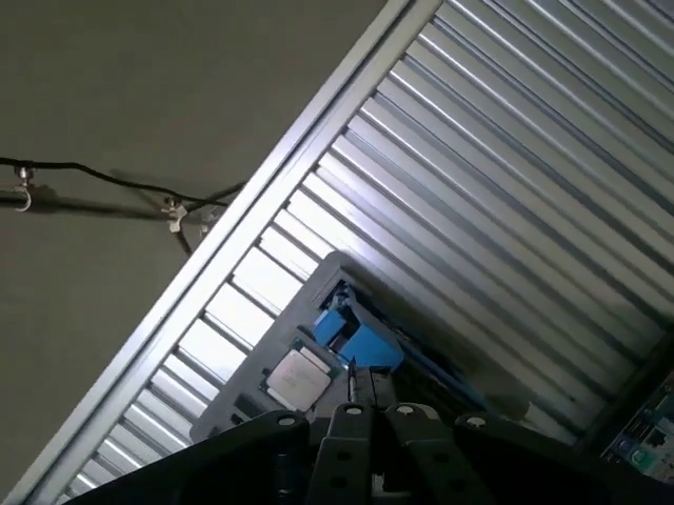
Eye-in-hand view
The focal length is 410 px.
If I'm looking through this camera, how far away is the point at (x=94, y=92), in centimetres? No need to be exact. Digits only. 114
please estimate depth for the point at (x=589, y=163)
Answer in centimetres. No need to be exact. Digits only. 35
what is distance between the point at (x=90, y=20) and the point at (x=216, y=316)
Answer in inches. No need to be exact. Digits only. 48
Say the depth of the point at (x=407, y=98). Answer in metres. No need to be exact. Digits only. 0.35
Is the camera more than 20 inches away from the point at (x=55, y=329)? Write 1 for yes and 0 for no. 1
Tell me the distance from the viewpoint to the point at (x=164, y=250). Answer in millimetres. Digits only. 1148
